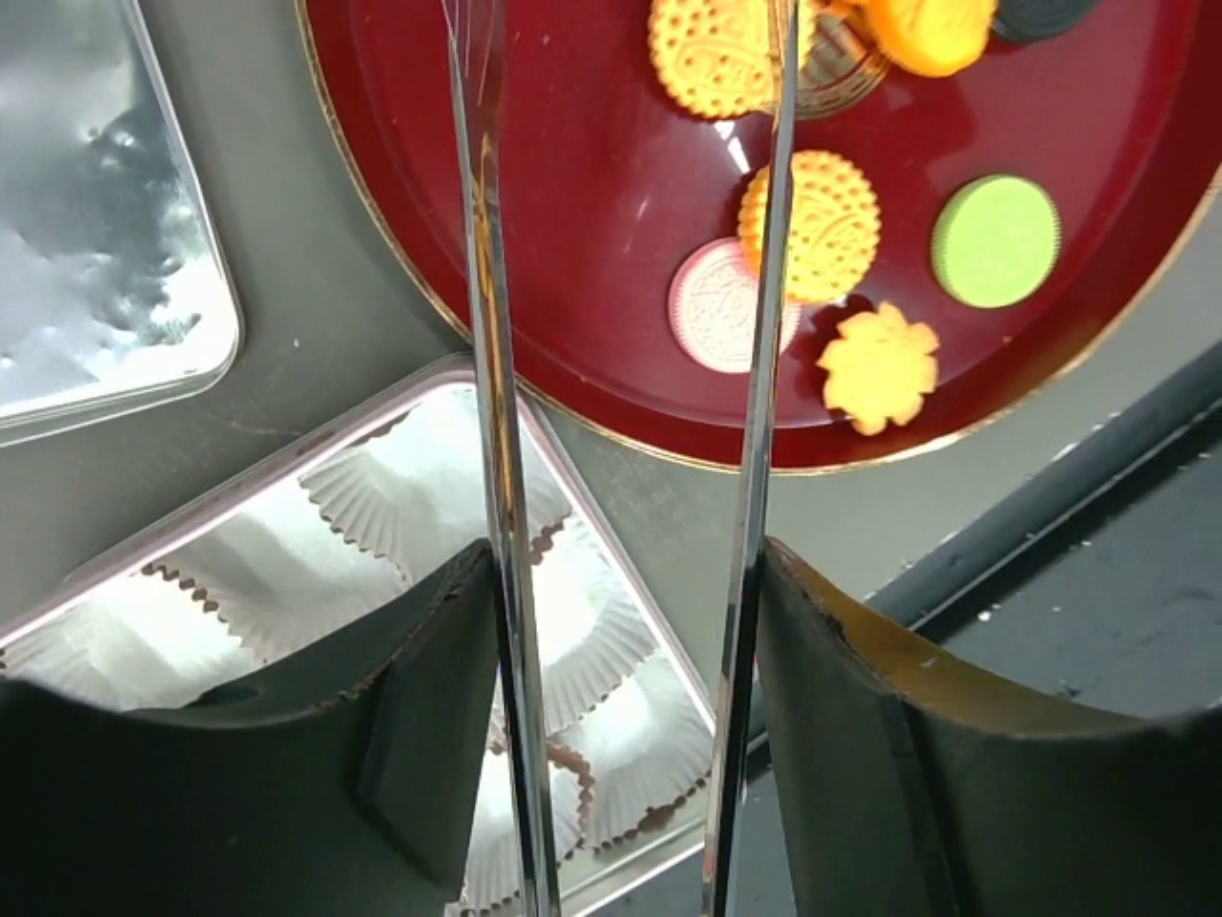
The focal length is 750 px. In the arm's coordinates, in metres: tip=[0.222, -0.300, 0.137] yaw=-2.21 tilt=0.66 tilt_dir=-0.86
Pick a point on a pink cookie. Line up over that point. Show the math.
Pink cookie: pixel (715, 287)
Spot straight below the gripper: (573, 435)
Error right in the picture ~ 0.047 m
Error up in the picture ~ 0.051 m
Picture right, in the arm's axes = (cos(yaw), sin(yaw)) = (cos(-2.21), sin(-2.21)) = (-0.597, -0.803)
Picture up, in the arm's axes = (-sin(yaw), cos(yaw)) = (0.803, -0.597)
Move = error right * picture right + error up * picture up = 0.047 * (-0.597, -0.803) + 0.051 * (0.803, -0.597) = (0.013, -0.068) m
Target = tip + move = (0.222, -0.300) + (0.013, -0.068) = (0.235, -0.368) m
Length of the move = sqrt(0.013**2 + (-0.068)**2) = 0.069 m
Lined up before the move (within 0.02 m)? 0.069 >= 0.02, so no
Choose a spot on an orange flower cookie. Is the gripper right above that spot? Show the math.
Orange flower cookie: pixel (881, 363)
Spot straight below the gripper: (573, 435)
Error right in the picture ~ 0.105 m
Error up in the picture ~ 0.025 m
Picture right, in the arm's axes = (cos(yaw), sin(yaw)) = (cos(-2.21), sin(-2.21)) = (-0.597, -0.803)
Picture up, in the arm's axes = (-sin(yaw), cos(yaw)) = (0.803, -0.597)
Move = error right * picture right + error up * picture up = 0.105 * (-0.597, -0.803) + 0.025 * (0.803, -0.597) = (-0.043, -0.099) m
Target = tip + move = (0.222, -0.300) + (-0.043, -0.099) = (0.179, -0.399) m
Length of the move = sqrt((-0.043)**2 + (-0.099)**2) = 0.108 m
Lined up (within 0.02 m)? 0.108 >= 0.02, so no
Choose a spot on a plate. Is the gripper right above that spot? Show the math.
Plate: pixel (617, 182)
Spot straight below the gripper: (573, 435)
Error right in the picture ~ 0.015 m
Error up in the picture ~ 0.084 m
Picture right, in the arm's axes = (cos(yaw), sin(yaw)) = (cos(-2.21), sin(-2.21)) = (-0.597, -0.803)
Picture up, in the arm's axes = (-sin(yaw), cos(yaw)) = (0.803, -0.597)
Move = error right * picture right + error up * picture up = 0.015 * (-0.597, -0.803) + 0.084 * (0.803, -0.597) = (0.058, -0.062) m
Target = tip + move = (0.222, -0.300) + (0.058, -0.062) = (0.280, -0.362) m
Length of the move = sqrt(0.058**2 + (-0.062)**2) = 0.085 m
Lined up (within 0.02 m)? 0.085 >= 0.02, so no
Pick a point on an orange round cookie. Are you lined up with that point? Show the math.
Orange round cookie: pixel (833, 224)
Spot straight below the gripper: (573, 435)
Error right in the picture ~ 0.083 m
Error up in the picture ~ 0.071 m
Picture right, in the arm's axes = (cos(yaw), sin(yaw)) = (cos(-2.21), sin(-2.21)) = (-0.597, -0.803)
Picture up, in the arm's axes = (-sin(yaw), cos(yaw)) = (0.803, -0.597)
Move = error right * picture right + error up * picture up = 0.083 * (-0.597, -0.803) + 0.071 * (0.803, -0.597) = (0.007, -0.109) m
Target = tip + move = (0.222, -0.300) + (0.007, -0.109) = (0.229, -0.409) m
Length of the move = sqrt(0.007**2 + (-0.109)**2) = 0.109 m
Lined up (within 0.02 m)? 0.109 >= 0.02, so no
